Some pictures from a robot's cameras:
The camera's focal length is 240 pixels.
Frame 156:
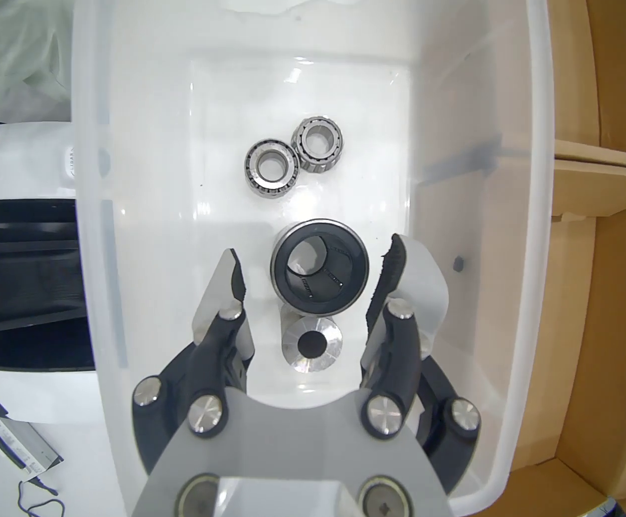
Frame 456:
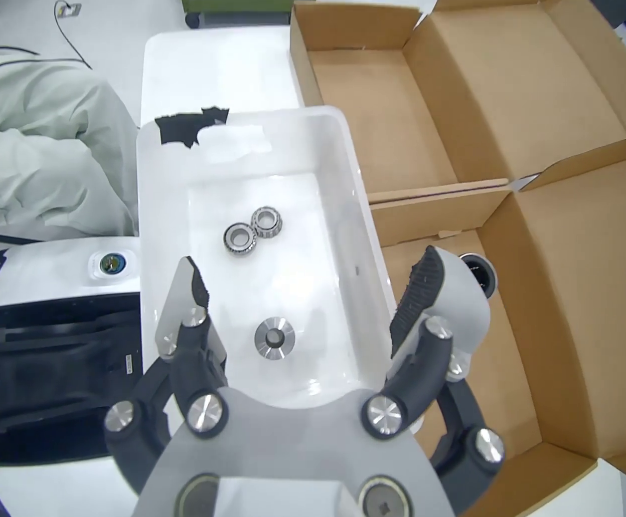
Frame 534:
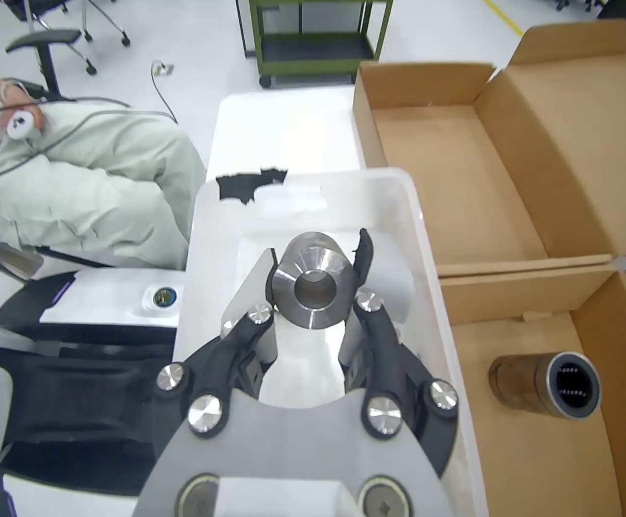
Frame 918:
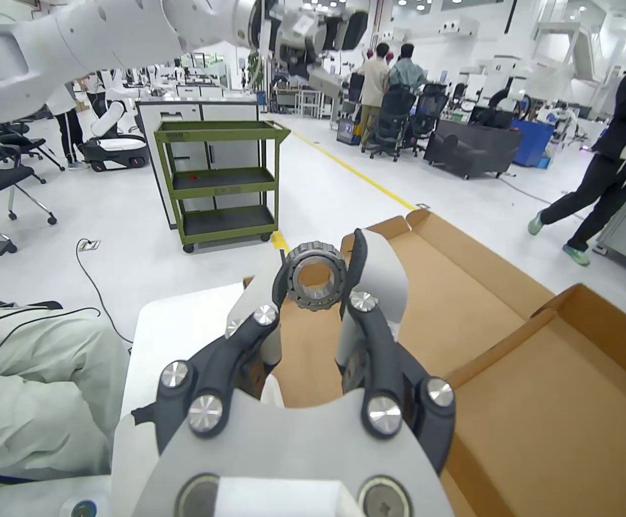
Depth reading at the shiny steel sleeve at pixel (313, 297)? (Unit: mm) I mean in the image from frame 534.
Its depth is about 112mm.
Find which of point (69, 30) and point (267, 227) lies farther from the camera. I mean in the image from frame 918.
Farther: point (267, 227)
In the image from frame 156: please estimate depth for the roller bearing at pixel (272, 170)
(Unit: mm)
Approximately 171mm.
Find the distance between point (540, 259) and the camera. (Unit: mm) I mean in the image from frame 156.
105mm or so.
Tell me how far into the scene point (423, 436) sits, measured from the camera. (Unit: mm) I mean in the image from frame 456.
Depth: 261mm.
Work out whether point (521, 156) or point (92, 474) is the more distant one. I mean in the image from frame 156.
point (92, 474)
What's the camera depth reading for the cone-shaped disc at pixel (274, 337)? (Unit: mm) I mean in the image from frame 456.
222mm, roughly.
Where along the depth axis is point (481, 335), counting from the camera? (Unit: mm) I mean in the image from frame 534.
It's 247mm away.
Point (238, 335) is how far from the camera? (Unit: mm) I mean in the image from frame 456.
Estimated at 263mm.
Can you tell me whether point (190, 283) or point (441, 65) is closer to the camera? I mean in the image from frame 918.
The nearer one is point (190, 283).
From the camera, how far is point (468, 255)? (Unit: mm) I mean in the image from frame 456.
242mm, roughly.
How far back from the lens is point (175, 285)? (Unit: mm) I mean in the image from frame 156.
177mm or so.
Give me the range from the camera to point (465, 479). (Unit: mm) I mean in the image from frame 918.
Roughly 288mm.
